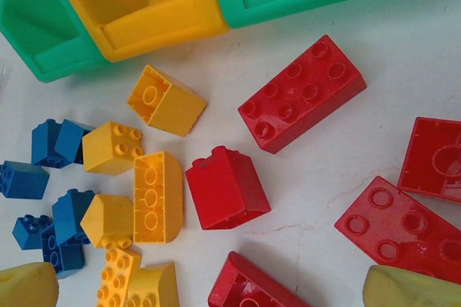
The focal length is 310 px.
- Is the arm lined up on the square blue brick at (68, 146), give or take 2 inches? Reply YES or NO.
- NO
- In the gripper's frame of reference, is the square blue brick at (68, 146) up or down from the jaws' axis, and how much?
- Shift 1.4 inches down.
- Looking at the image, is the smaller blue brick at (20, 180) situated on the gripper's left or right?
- left
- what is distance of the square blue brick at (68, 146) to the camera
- 11.0 inches, roughly.
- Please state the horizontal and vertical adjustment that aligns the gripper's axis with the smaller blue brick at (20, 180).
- Move 8.0 inches left and 3.5 inches down.
